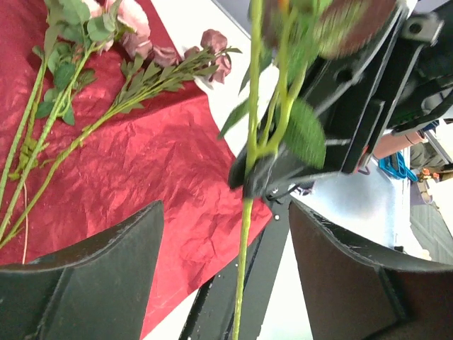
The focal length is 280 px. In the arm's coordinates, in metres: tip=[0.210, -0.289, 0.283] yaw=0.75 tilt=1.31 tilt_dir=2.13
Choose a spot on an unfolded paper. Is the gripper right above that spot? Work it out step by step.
Unfolded paper: at (141, 163)
Spot straight below the gripper: (112, 249)
Error right in the image ≈ 0.026 m
Error up in the image ≈ 0.128 m
Image right, in the arm's axes = (cos(yaw), sin(yaw)) = (cos(0.75), sin(0.75)) = (0.732, 0.682)
Image up, in the arm's axes = (-sin(yaw), cos(yaw)) = (-0.682, 0.732)
Move = error right × image right + error up × image up = 0.026 × (0.732, 0.682) + 0.128 × (-0.682, 0.732) = (-0.068, 0.111) m
Goal = tip + move = (0.210, -0.289) + (-0.068, 0.111) = (0.142, -0.178) m
Length of the move = √((-0.068)² + 0.111²) = 0.130 m
Lined up (within 0.02 m)? 0.130 ≥ 0.02, so no
